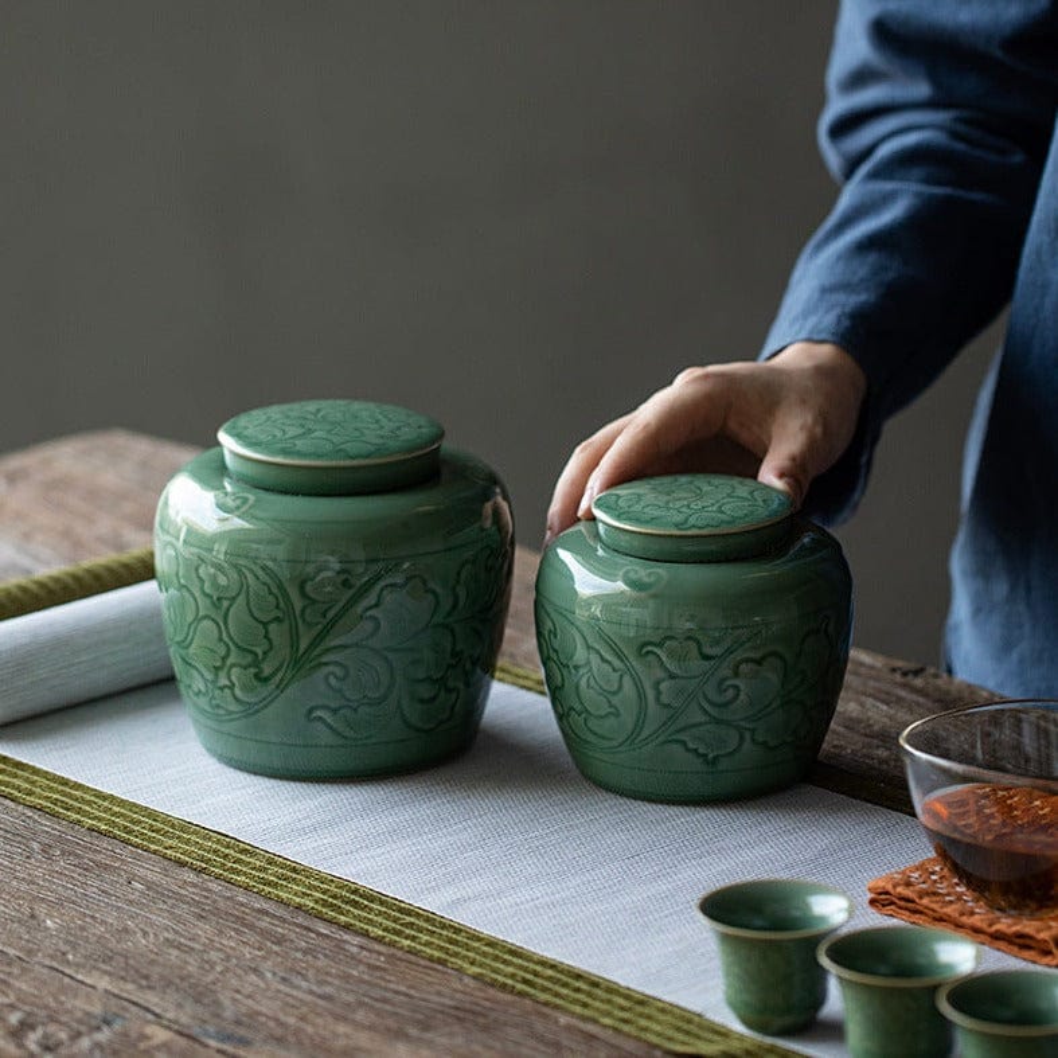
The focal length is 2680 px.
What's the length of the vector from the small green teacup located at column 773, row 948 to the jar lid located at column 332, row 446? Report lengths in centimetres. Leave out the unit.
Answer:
34
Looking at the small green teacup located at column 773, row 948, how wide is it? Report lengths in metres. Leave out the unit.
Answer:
0.06
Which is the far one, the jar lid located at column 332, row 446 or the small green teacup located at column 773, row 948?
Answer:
jar lid
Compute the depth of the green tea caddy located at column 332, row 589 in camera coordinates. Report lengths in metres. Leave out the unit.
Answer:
1.19
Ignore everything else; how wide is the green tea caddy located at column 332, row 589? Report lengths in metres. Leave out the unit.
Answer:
0.16
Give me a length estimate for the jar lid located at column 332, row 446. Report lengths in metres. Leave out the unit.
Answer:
0.10
